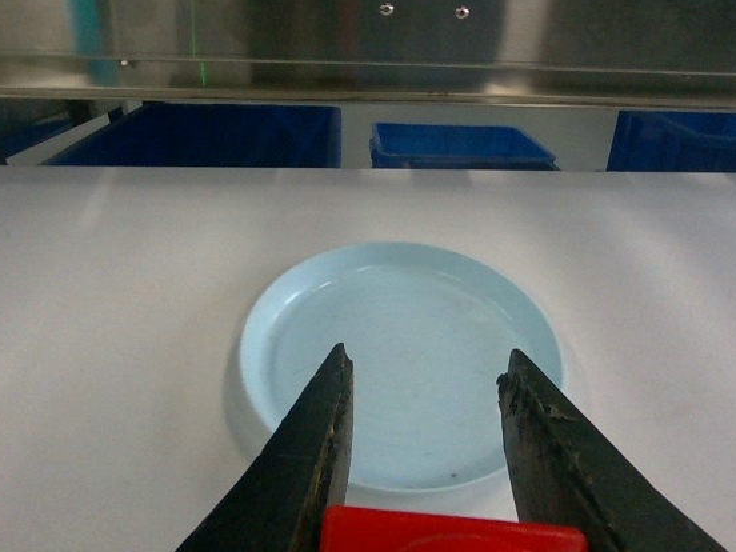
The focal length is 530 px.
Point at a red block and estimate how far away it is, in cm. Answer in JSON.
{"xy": [455, 532], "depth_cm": 6.2}
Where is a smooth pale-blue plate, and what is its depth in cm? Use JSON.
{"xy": [402, 367], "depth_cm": 31.2}
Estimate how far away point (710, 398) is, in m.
0.31
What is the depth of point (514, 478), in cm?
9.0
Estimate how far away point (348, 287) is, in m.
0.36
